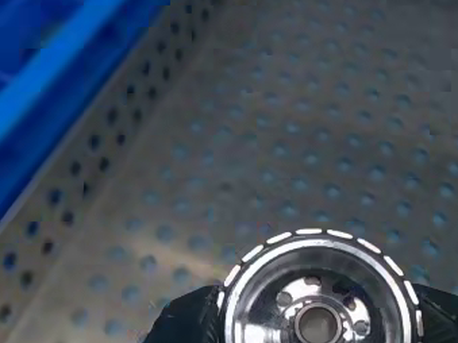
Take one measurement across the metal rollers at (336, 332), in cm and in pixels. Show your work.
Physical span ≈ 3.3 cm
Opposite edges: (225, 338), (421, 328)
Apparent span = √((421 - 225)² + (338 - 328)²) = 196 px
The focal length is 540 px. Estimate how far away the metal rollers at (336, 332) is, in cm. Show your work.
Distance = focal length · physical span / apparent span = 540 · 3.3 / 196 = 9.1 cm
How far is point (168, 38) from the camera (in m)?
0.267
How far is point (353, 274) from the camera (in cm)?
9.4
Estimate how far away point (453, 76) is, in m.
0.280
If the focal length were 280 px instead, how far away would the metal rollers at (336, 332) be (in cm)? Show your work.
Distance = focal length · physical span / apparent span = 280 · 3.3 / 196 = 4.7 cm
